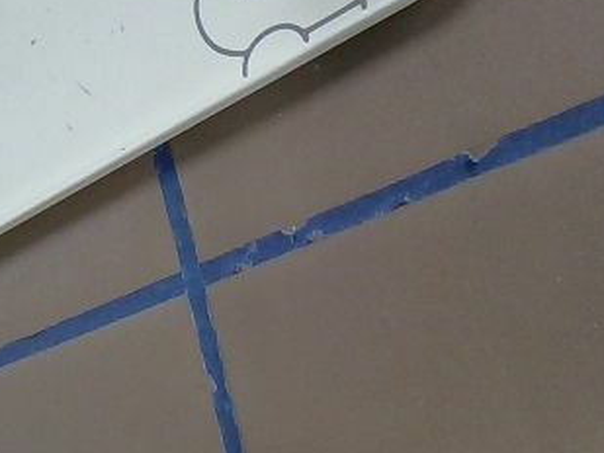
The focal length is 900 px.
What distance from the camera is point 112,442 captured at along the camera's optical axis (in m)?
0.39

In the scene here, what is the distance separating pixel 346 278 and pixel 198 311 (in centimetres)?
7.1

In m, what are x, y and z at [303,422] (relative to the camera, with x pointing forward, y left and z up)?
(0.344, -0.001, -0.076)

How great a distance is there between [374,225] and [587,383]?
0.10 meters

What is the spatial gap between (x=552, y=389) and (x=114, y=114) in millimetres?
223

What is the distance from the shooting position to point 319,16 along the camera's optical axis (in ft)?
1.16

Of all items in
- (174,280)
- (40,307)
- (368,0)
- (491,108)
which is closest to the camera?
(491,108)

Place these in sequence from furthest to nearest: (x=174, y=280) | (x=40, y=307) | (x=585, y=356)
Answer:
(x=40, y=307) → (x=174, y=280) → (x=585, y=356)

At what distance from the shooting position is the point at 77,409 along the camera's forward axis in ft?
1.33

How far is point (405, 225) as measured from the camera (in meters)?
0.33

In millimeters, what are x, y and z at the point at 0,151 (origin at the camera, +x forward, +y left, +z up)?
(440, 144, 36)

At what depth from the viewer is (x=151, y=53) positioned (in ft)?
1.30

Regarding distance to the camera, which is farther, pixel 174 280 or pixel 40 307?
pixel 40 307

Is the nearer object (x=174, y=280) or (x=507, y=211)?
(x=507, y=211)

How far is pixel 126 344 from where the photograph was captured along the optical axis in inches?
15.48

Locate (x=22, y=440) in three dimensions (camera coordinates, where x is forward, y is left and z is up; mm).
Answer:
(422, 132, -101)

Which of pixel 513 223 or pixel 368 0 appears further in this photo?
pixel 368 0

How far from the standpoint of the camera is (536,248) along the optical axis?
0.994ft

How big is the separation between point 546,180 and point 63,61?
23.3 centimetres

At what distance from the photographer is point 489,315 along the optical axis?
31.0 centimetres

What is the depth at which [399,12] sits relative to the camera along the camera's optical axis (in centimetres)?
33.8

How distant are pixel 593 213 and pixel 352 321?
0.10 metres
